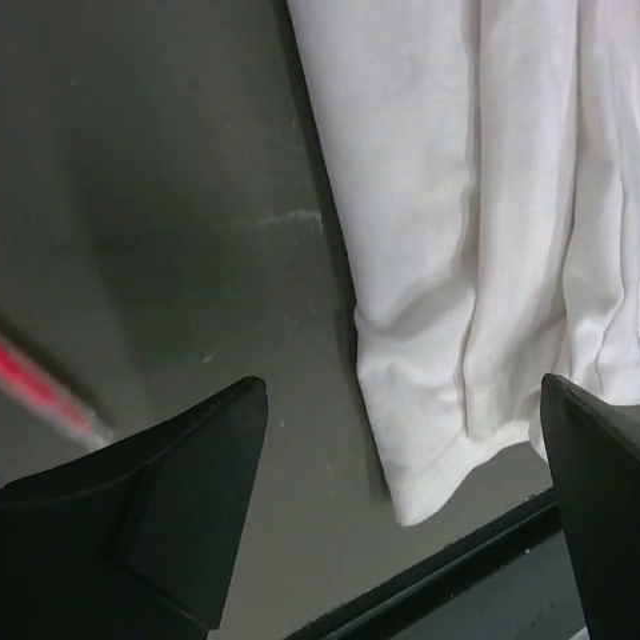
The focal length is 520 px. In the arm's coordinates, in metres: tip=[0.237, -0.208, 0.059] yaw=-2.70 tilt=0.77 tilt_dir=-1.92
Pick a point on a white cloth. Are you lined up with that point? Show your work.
White cloth: pixel (514, 140)
Where the gripper would land if it went straight down: (322, 333)
Offset right in the picture ~ 0.071 m
Offset up in the picture ~ 0.065 m
Picture right, in the arm's axes = (cos(yaw), sin(yaw)) = (cos(-2.70), sin(-2.70)) = (-0.904, -0.427)
Picture up, in the arm's axes = (-sin(yaw), cos(yaw)) = (0.427, -0.904)
Move = offset right * picture right + offset up * picture up = 0.071 * (-0.904, -0.427) + 0.065 * (0.427, -0.904) = (-0.036, -0.089) m
Goal = tip + move = (0.237, -0.208) + (-0.036, -0.089) = (0.201, -0.297) m
Distance to move = sqrt((-0.036)**2 + (-0.089)**2) = 0.096 m
Lined up (within 0.02 m)? 0.096 >= 0.02, so no
